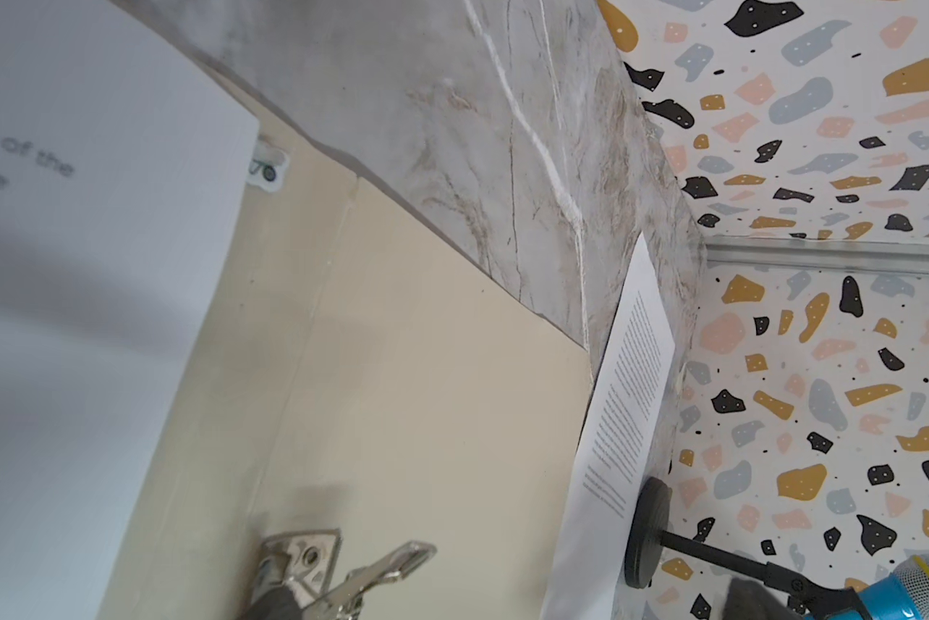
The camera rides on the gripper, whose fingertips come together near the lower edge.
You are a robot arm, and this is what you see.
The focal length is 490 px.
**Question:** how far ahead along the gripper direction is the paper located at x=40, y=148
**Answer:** 3.5 cm.

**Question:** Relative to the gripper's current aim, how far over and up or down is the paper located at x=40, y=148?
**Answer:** Left 8.8 cm; up 7.6 cm.

